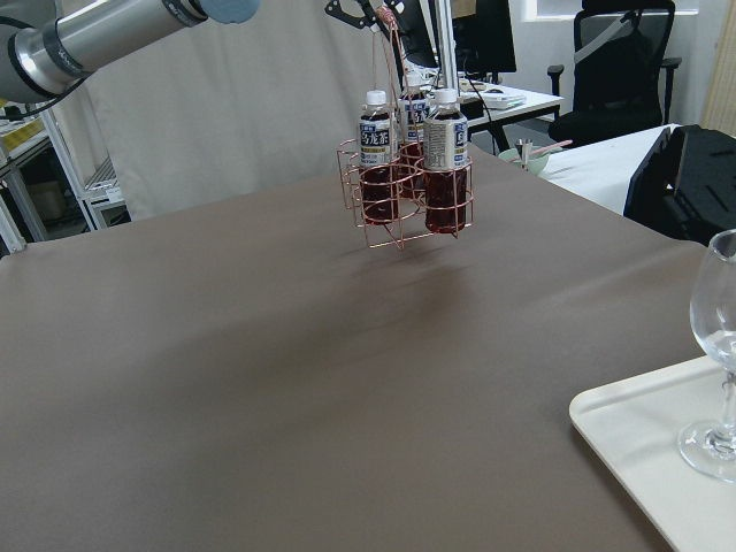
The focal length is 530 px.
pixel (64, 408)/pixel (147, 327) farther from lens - Pixel (147, 327)
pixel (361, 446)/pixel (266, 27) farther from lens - Pixel (266, 27)
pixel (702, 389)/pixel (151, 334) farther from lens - Pixel (151, 334)
